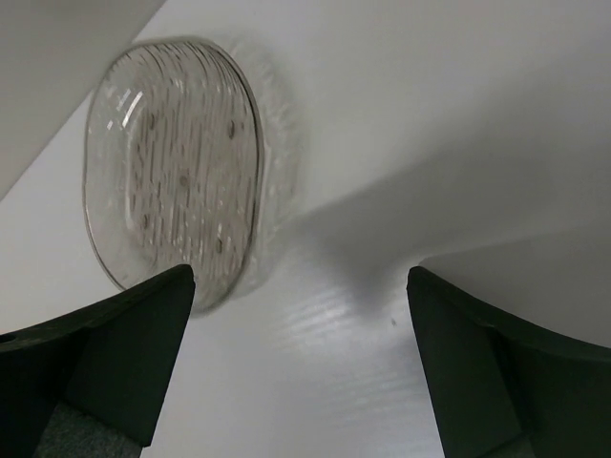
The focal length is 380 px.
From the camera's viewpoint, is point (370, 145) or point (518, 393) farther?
point (370, 145)

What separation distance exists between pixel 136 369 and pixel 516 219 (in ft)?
0.424

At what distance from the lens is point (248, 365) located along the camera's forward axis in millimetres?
200

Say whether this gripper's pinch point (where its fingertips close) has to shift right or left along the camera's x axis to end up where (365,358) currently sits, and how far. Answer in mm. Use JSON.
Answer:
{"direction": "right", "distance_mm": 28}

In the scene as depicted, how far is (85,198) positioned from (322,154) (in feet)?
0.650

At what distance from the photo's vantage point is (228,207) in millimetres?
193

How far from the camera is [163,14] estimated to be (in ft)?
0.700

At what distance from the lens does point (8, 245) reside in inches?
13.84

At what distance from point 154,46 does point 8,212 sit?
0.256 meters

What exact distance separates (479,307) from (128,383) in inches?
3.71

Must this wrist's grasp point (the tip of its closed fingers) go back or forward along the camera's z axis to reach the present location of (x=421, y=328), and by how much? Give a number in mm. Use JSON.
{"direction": "back", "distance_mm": 19}

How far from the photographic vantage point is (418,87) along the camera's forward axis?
0.471 feet

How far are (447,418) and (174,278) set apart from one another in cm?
9.6

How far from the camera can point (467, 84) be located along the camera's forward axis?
134 mm

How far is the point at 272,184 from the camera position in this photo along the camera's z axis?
18.2 centimetres

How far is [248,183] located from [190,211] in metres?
0.048

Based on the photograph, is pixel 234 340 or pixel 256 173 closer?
pixel 256 173

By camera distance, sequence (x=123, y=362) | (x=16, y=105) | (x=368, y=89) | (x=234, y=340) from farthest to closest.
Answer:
(x=16, y=105) → (x=234, y=340) → (x=368, y=89) → (x=123, y=362)

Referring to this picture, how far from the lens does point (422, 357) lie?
0.129 metres

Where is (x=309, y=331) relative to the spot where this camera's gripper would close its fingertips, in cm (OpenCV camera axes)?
(0.4, 3.1, 2.9)

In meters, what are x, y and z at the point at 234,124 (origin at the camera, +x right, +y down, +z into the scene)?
(-0.039, -0.050, 0.185)

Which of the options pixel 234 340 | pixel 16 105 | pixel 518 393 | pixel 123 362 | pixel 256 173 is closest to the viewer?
pixel 518 393

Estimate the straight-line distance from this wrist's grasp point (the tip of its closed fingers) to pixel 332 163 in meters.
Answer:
0.051

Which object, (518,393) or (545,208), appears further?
(545,208)

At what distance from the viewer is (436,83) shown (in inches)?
5.51

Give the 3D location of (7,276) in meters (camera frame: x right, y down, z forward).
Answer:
(-0.297, 0.048, 0.358)

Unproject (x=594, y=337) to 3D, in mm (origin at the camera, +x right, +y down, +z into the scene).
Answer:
(91, 36, 120)
